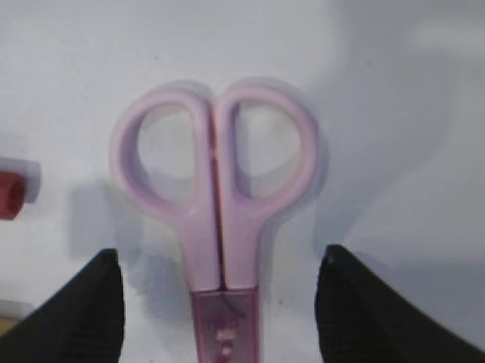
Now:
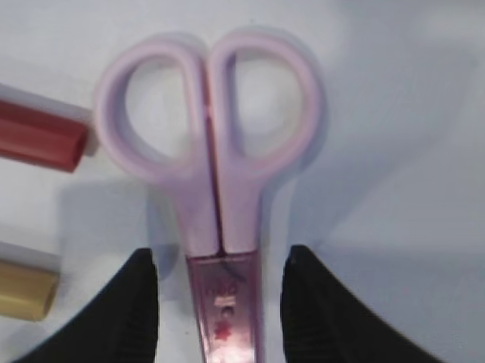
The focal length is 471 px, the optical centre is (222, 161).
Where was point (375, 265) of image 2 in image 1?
hidden
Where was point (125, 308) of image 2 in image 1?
on the gripper
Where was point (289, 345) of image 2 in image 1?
on the gripper
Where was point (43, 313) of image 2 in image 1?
hidden
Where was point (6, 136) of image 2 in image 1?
out of view
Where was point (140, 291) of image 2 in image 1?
on the gripper
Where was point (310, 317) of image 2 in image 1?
on the gripper
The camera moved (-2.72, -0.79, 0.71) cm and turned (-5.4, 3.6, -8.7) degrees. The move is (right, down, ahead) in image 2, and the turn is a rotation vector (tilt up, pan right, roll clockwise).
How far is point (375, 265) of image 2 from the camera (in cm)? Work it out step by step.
Match in image 1: hidden, so can't triangulate
Depth by eye ~ 12.9 cm
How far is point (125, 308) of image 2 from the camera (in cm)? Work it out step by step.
Match in image 1: it moves with the camera, so can't triangulate
Depth by eye ~ 8.8 cm
